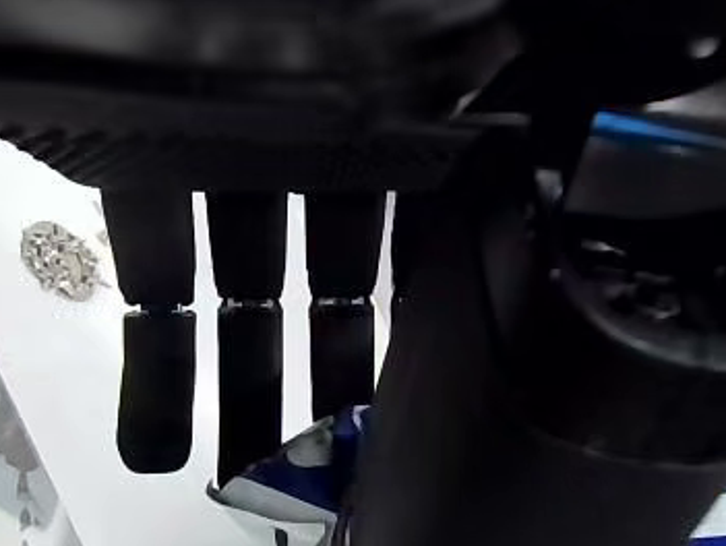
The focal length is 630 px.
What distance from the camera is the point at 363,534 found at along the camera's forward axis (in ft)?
0.246

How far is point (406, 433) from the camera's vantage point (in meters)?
0.061

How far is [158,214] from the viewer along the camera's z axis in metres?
0.120

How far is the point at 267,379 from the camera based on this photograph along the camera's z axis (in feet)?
0.449

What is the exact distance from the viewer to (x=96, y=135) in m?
0.070

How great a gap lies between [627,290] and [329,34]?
29mm

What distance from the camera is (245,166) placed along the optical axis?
0.077m

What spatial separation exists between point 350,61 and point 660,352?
0.031 m

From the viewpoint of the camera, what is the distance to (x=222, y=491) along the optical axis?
0.132 m

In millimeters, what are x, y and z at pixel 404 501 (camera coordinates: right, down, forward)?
(4, 24, 63)

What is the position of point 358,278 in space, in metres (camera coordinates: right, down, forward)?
(-0.001, 0.002, 0.131)

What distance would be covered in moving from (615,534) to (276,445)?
9.6 centimetres

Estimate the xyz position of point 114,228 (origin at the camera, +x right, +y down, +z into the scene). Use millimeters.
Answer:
(-48, -8, 121)

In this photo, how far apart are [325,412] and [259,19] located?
106 mm

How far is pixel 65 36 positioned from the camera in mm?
47

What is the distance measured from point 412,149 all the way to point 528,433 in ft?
0.098

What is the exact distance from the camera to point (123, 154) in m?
0.074

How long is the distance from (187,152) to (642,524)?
60mm
